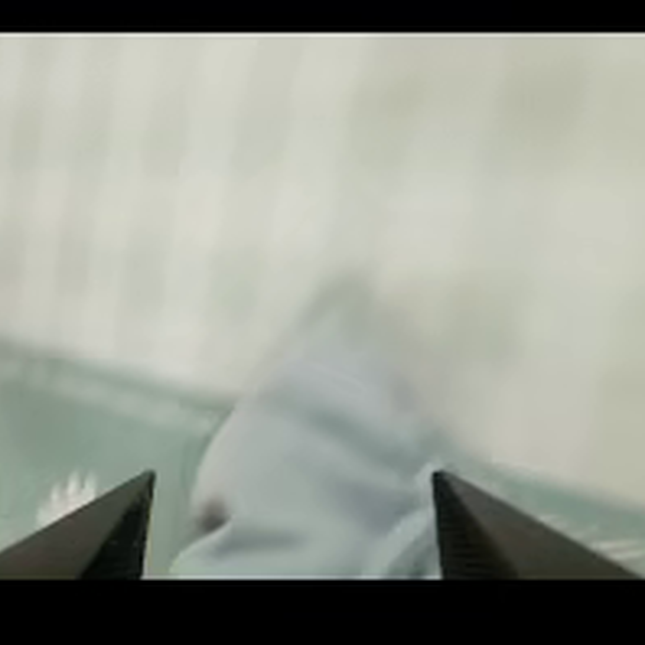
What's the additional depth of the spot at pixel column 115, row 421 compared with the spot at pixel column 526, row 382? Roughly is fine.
6 in.
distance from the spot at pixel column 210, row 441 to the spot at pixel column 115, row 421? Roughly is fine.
3 in.
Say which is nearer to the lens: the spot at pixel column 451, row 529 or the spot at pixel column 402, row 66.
The spot at pixel column 451, row 529.
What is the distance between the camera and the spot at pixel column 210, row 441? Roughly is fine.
17 in.
